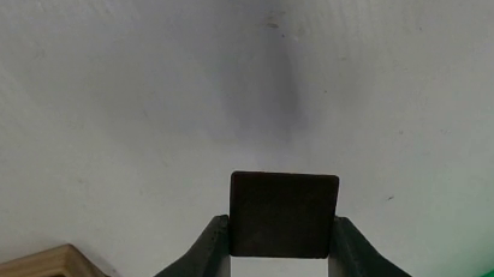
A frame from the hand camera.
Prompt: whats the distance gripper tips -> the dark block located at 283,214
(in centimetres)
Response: 1.2 cm.

